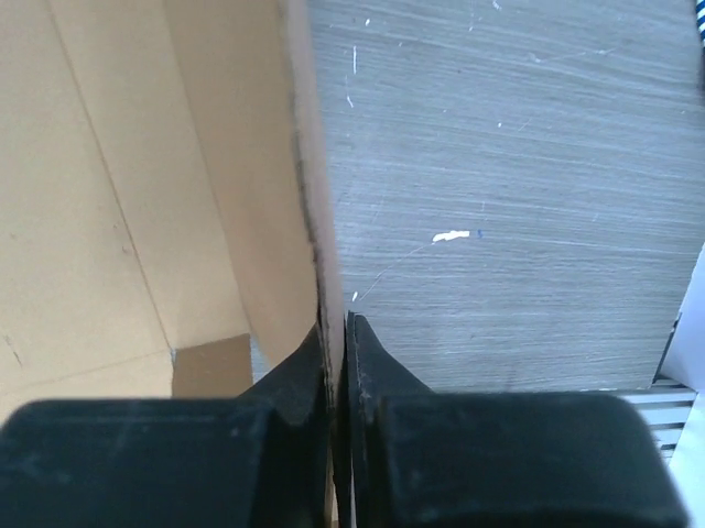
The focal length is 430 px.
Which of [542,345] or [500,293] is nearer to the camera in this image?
[500,293]

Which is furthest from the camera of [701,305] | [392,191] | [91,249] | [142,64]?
[701,305]

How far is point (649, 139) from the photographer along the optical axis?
366mm

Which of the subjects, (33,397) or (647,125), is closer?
(33,397)

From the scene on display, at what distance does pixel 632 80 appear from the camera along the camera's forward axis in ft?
1.131

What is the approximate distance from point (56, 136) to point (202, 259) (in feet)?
0.370

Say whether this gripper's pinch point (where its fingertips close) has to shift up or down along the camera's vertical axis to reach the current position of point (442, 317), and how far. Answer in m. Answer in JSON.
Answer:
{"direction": "down", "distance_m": 0.024}

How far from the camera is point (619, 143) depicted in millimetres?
360

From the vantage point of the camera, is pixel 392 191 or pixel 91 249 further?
pixel 392 191

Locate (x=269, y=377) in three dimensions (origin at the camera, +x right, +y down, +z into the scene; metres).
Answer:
(-0.016, 0.023, 0.090)

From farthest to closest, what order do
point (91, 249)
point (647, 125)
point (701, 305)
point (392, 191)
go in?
1. point (701, 305)
2. point (647, 125)
3. point (392, 191)
4. point (91, 249)

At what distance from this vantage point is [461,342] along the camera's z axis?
1.264 ft

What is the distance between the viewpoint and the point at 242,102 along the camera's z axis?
0.264m

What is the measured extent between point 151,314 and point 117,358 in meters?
0.042

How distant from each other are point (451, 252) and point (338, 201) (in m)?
0.104

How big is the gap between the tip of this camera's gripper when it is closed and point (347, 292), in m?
0.192

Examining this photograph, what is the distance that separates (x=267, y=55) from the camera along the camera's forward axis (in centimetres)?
26.0

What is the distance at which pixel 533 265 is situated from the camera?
0.378 metres

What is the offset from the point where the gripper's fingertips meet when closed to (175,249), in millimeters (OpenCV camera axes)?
(-115, -31, 146)

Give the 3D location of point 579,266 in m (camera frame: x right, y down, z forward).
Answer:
(0.212, -0.002, 0.391)

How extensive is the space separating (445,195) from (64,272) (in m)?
0.275

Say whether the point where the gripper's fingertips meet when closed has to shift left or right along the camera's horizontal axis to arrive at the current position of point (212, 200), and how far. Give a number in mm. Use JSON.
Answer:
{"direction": "left", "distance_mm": 89}

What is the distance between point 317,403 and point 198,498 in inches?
2.00

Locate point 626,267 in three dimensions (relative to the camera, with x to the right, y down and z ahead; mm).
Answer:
(264, -1, 405)

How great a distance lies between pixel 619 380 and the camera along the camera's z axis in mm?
452

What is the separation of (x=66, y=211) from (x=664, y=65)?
46.1cm

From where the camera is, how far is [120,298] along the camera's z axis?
0.977 feet
